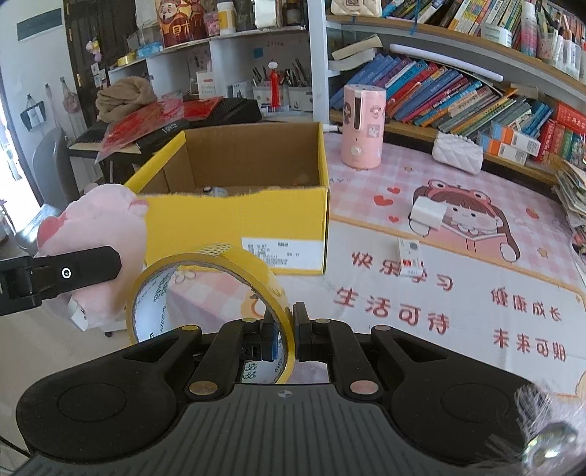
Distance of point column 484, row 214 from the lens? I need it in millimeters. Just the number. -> 397
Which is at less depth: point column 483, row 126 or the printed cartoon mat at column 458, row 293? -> printed cartoon mat at column 458, row 293
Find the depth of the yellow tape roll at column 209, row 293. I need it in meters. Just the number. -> 0.311
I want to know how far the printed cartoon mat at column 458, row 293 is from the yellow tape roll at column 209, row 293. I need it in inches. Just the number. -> 11.9
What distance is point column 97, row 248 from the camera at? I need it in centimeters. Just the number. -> 12.1
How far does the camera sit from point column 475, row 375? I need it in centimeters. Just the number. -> 5.0
